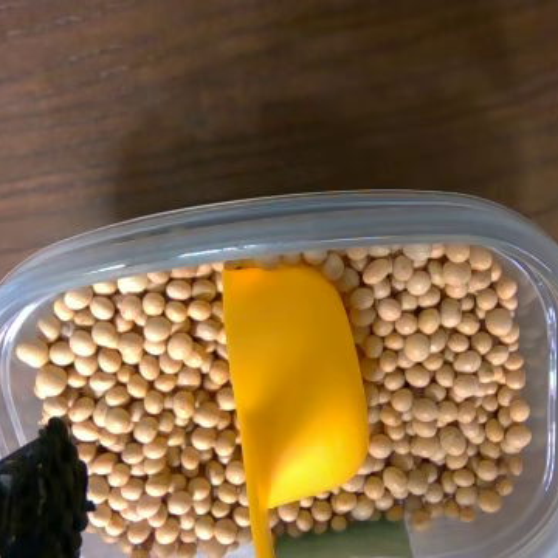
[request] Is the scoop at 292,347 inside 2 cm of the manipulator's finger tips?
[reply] No
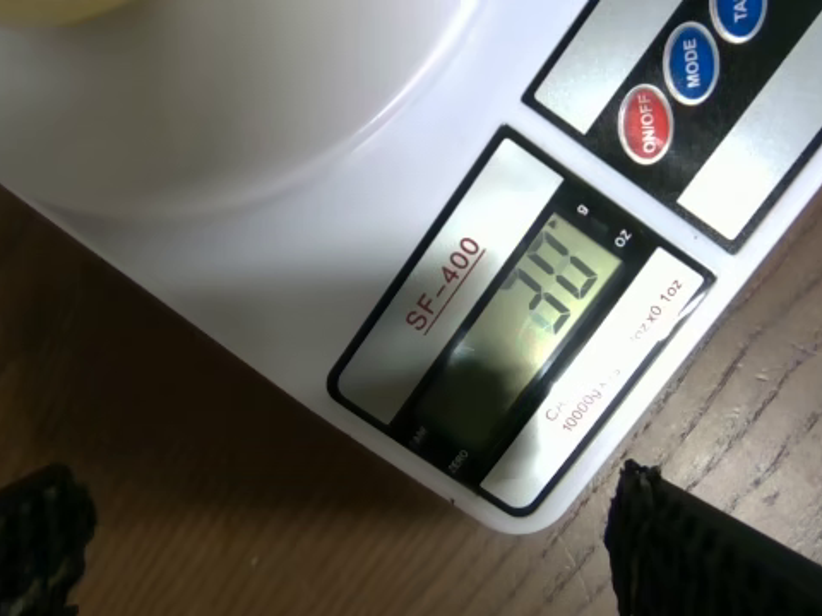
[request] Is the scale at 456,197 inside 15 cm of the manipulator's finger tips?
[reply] Yes
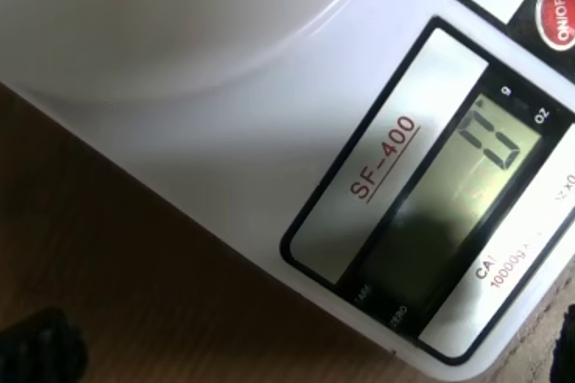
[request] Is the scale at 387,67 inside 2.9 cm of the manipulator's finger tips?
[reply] No
